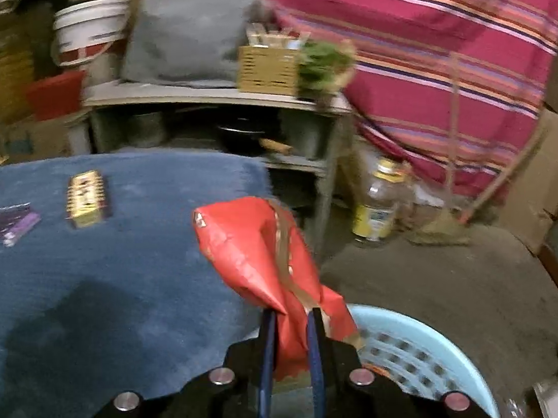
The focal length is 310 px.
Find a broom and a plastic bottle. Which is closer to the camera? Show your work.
Broom: at (445, 230), depth: about 124.0 cm
Plastic bottle: at (374, 217), depth: about 109.4 cm
Compare the depths: 109.4 < 124.0
Closer: plastic bottle
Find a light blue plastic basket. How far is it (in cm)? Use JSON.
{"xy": [425, 363], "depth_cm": 28.3}
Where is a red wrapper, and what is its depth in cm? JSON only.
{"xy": [253, 242], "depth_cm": 12.8}
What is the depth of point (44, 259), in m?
0.301
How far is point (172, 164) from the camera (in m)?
0.487
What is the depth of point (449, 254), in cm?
119.1
